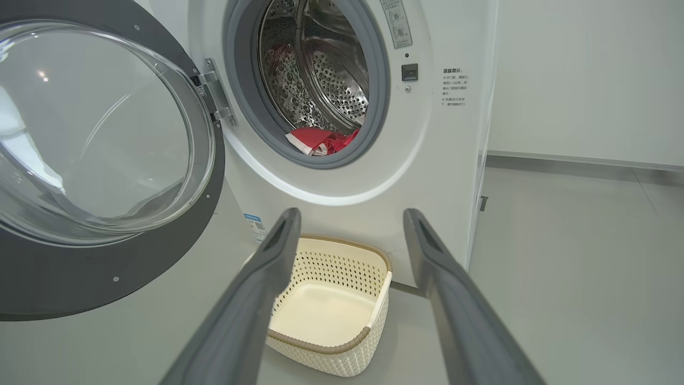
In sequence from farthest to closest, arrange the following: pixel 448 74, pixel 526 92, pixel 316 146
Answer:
pixel 526 92 > pixel 316 146 > pixel 448 74

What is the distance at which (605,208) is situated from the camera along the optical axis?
62.2 centimetres

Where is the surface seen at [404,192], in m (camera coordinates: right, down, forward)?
(0.099, 0.003, 0.402)

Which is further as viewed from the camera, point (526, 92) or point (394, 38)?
point (526, 92)

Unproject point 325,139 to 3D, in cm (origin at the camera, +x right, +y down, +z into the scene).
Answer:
(-2.6, -9.5, 49.2)

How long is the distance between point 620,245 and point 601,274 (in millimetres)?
108

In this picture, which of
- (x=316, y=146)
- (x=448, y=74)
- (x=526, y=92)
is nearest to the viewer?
(x=448, y=74)

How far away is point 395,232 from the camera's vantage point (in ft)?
1.494

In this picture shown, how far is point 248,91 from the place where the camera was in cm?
45.9

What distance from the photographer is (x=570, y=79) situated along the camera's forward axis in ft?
2.127

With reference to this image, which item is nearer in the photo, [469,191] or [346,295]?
[469,191]

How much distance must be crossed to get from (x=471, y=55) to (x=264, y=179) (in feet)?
1.394

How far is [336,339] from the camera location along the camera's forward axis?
18.50 inches

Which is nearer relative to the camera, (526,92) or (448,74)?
(448,74)

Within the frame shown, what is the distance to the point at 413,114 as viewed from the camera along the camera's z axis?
0.347 metres

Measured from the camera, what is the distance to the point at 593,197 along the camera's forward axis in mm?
663

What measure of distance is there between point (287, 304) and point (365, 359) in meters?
0.229

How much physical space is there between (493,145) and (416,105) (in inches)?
24.65

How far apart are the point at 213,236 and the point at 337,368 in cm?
60.9

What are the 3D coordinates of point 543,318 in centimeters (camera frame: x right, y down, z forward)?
(35.2, 22.2, 43.8)

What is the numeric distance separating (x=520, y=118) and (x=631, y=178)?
34.7 cm

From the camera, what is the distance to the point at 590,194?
675 millimetres

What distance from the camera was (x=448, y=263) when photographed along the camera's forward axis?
3.01 inches
